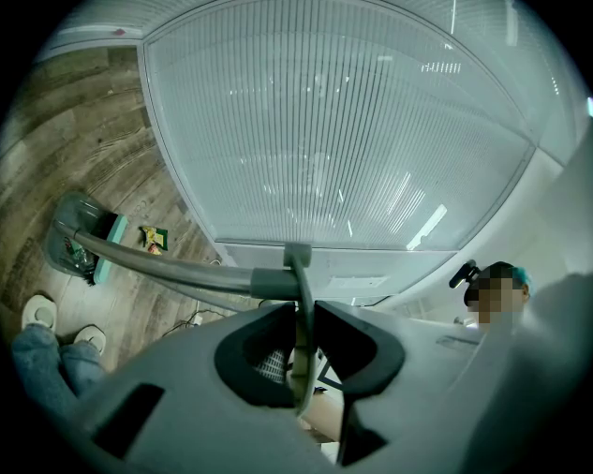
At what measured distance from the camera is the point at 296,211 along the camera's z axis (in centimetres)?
79.4

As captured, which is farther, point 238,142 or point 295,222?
point 295,222

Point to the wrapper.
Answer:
[154, 240]

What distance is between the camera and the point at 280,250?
1085mm

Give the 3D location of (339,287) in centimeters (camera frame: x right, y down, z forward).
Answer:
(55.0, 64.4, 170.9)

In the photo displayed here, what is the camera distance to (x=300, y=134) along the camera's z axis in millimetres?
482

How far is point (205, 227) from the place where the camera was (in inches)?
34.34

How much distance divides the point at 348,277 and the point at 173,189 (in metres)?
1.66

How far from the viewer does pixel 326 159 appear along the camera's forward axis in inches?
21.96

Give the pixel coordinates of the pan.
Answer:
(77, 236)

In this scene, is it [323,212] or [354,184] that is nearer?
[354,184]

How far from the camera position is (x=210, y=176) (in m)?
0.62

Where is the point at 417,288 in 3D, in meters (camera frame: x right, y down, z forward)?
(2.093, 0.896, 1.925)

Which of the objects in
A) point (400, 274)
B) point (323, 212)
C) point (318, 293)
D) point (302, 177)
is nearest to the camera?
point (302, 177)

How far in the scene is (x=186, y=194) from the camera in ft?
2.21

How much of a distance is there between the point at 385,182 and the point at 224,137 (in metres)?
0.77

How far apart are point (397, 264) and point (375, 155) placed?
117.6cm

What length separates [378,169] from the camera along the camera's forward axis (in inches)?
22.15

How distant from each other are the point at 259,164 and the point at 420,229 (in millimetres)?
1137
